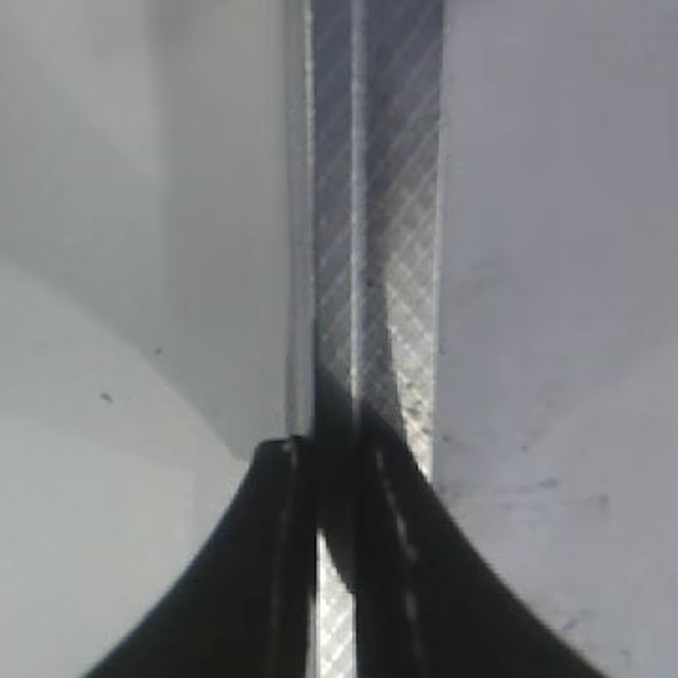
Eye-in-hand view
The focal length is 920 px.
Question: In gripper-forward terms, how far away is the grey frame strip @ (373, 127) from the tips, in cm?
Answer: Approximately 0.8 cm

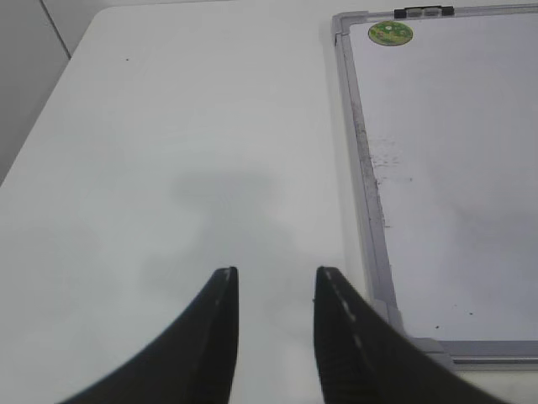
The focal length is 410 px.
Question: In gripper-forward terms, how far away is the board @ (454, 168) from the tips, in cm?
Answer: Approximately 27.6 cm

